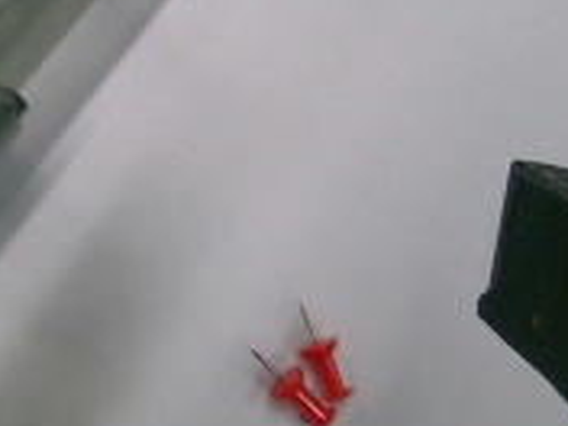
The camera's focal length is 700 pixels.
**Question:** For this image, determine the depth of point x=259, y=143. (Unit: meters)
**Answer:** about 0.174 meters

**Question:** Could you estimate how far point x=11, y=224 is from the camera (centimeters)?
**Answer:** about 14.9 centimeters

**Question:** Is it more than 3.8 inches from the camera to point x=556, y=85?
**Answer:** yes

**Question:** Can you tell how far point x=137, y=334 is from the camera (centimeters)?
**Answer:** about 15.2 centimeters

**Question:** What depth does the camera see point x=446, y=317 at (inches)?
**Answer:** about 7.0 inches

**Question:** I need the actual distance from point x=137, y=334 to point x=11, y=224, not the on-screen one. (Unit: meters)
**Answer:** about 0.037 meters

